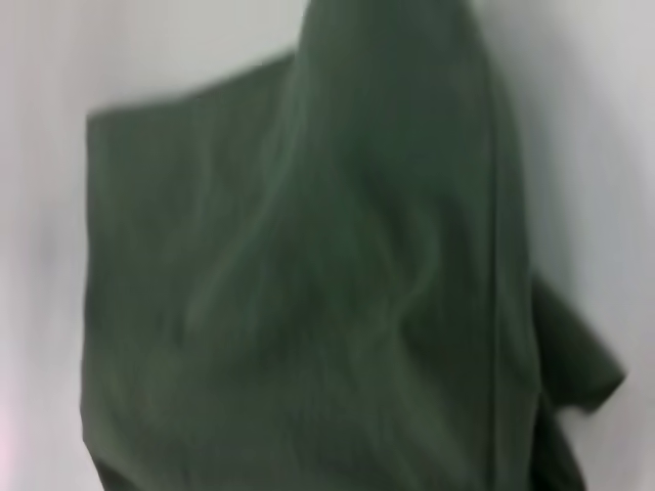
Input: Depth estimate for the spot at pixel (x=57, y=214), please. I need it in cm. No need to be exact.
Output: 44 cm
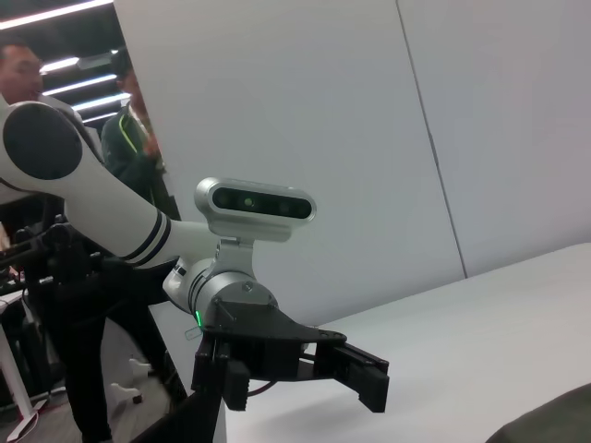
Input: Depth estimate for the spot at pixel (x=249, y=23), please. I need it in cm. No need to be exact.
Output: 85 cm
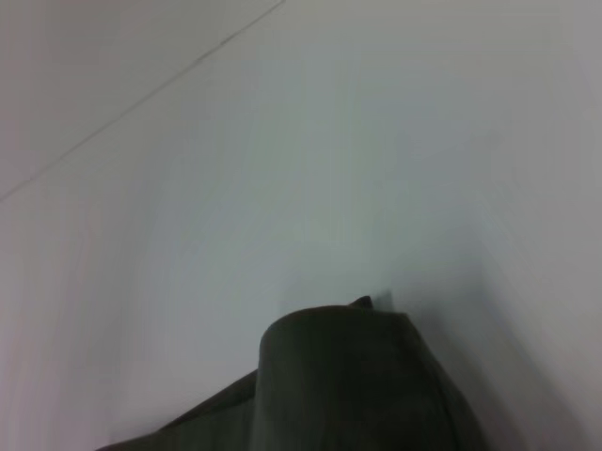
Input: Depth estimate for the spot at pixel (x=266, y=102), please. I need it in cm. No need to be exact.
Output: 36 cm
